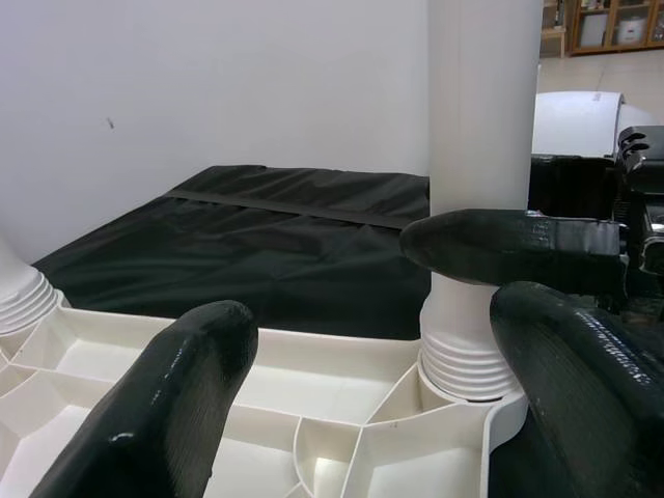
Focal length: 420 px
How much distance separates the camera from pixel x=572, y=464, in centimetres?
7.0 cm
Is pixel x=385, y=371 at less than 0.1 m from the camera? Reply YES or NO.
NO
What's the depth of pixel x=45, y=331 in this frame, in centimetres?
27.8 cm
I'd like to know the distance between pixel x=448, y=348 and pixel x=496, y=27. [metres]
0.140 m
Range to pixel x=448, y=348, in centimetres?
20.6 cm
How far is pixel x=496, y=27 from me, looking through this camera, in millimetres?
138 mm
